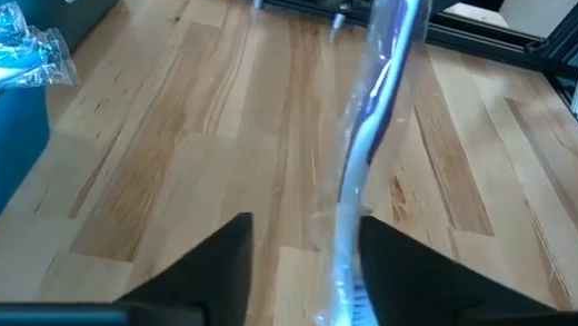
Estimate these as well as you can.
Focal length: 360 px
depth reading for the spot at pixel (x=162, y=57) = 35 cm
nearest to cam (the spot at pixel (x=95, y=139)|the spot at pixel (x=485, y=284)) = The spot at pixel (x=485, y=284)
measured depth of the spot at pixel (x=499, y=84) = 47 cm
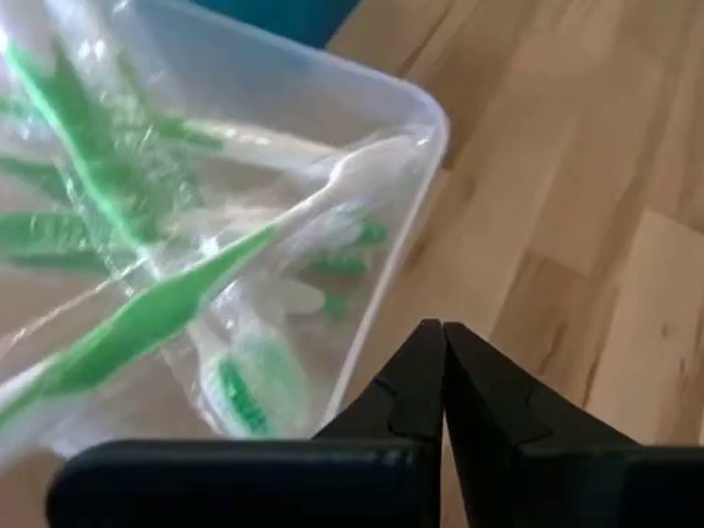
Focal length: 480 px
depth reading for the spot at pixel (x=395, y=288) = 19 cm
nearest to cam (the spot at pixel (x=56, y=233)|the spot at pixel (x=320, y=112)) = The spot at pixel (x=56, y=233)
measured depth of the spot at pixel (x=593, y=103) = 24 cm
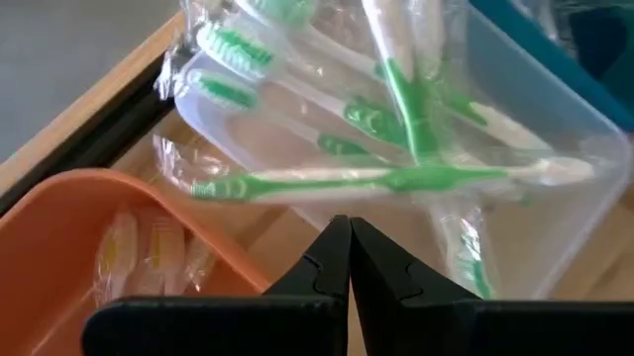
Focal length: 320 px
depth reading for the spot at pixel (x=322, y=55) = 13 cm
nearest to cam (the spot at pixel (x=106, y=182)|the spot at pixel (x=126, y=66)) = The spot at pixel (x=106, y=182)
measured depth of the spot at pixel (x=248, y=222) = 20 cm
